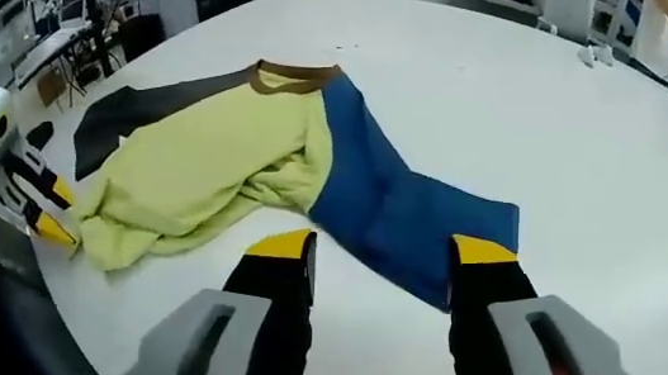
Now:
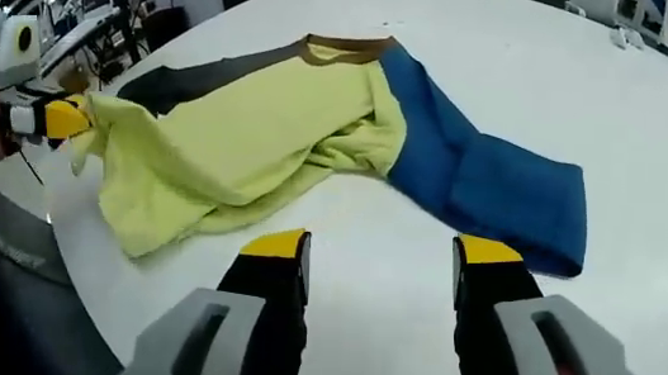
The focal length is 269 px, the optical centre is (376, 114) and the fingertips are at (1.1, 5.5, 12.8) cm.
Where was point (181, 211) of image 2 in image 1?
[134, 234]
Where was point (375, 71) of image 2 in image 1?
[315, 102]
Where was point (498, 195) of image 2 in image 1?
[418, 235]
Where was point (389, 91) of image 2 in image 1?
[325, 124]
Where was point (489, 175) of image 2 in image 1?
[414, 213]
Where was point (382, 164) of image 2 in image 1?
[303, 201]
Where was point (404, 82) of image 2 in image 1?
[341, 114]
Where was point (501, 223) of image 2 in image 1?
[418, 262]
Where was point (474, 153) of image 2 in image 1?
[400, 192]
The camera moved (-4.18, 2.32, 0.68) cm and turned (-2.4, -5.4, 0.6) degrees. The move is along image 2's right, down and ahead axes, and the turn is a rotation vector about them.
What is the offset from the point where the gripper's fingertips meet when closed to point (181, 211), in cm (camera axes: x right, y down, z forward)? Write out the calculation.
Match in image 1: (134, 234)
Lens distortion: too large to triangulate
Depth: about 15.7 cm
Right of the camera: about -15.2 cm
Down from the camera: about 7.6 cm
From the fingertips = (right, down, depth) - fingertips = (-15.2, 7.6, 15.7) - (1.1, 5.5, 12.8) = (-16.3, 2.1, 2.9) cm
Between the fingers? no
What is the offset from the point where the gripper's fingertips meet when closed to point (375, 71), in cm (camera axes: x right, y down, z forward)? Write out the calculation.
Match in image 1: (315, 102)
Lens distortion: small
With the camera's turn undone = (315, 102) rotated by (2.4, 5.4, -0.6) degrees = (341, 91)
Parallax in x = 341 - 375 = -34 px
Pixels from centre = 341 - 376 = -35 px
Depth = (focal length * move right - pixels from centre * move ahead) / parallax = (269 * (-4.18) - (-35) * 0.68) / (-34) = (-1124.42 - (-23.8)) / (-34) = -1100.62 / (-34) = 32.4 cm
Right of the camera = (x - centre x) * depth / focal length = (375 - 376) * 32.4 / 269 = -0.1 cm
Down from the camera = (y - centre y) * depth / focal length = (71 - 114) * 32.4 / 269 = -5.2 cm
From the fingertips = (right, down, depth) - fingertips = (-0.1, -5.2, 32.4) - (1.1, 5.5, 12.8) = (-1.2, -10.7, 19.6) cm
Between the fingers? no
